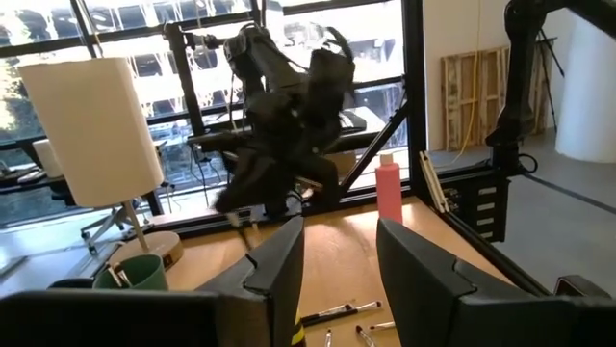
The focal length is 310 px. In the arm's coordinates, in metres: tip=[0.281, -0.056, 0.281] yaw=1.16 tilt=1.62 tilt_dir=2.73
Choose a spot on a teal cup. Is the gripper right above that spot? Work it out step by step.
Teal cup: at (146, 280)
Going straight down, the gripper lands: below the image
Offset right in the image ≈ -0.245 m
Offset up in the image ≈ 0.240 m
Image right, in the arm's axes = (cos(yaw), sin(yaw)) = (cos(1.16), sin(1.16)) = (0.399, 0.917)
Image up, in the arm's axes = (-sin(yaw), cos(yaw)) = (-0.917, 0.399)
Move = offset right × image right + offset up × image up = -0.245 × (0.399, 0.917) + 0.240 × (-0.917, 0.399) = (-0.318, -0.129) m
Goal = tip + move = (0.281, -0.056) + (-0.318, -0.129) = (-0.037, -0.185) m
Distance to move = √((-0.318)² + (-0.129)²) = 0.343 m
Lined up (within 0.02 m)? 0.343 ≥ 0.02, so no
